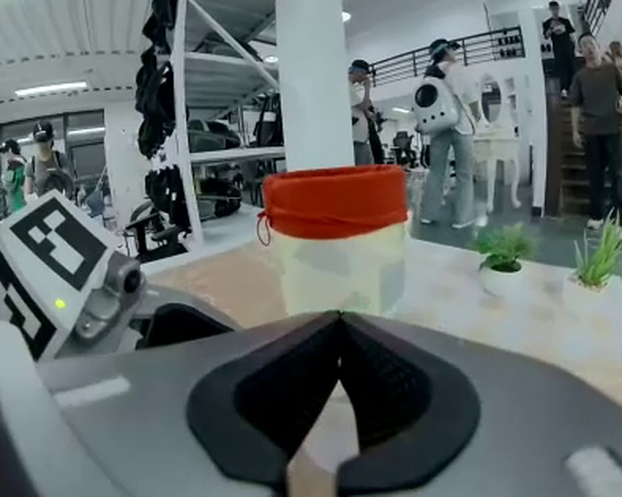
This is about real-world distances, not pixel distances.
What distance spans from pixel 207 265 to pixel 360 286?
36.7 centimetres

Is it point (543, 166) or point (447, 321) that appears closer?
point (447, 321)

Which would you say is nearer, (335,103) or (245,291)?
(245,291)

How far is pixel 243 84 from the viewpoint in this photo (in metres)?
1.175

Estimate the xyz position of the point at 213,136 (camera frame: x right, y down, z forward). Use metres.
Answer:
(-0.612, -0.658, 1.315)

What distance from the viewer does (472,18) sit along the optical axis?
322.5 cm

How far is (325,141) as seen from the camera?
96.8 cm

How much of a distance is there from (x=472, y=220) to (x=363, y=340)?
240.7cm

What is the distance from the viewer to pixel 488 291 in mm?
294

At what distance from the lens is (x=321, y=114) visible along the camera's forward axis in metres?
0.917

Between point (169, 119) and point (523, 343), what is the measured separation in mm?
1123

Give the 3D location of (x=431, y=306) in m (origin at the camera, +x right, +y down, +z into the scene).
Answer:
(0.161, 0.085, 0.304)

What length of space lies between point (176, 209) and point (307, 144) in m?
0.590

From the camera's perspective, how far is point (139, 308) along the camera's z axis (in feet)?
0.565

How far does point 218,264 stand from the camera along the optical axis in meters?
0.513

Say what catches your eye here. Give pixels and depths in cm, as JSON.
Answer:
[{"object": "orange-rimmed bucket", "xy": [333, 234], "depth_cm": 23.9}]

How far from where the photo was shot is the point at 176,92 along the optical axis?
28.66 inches
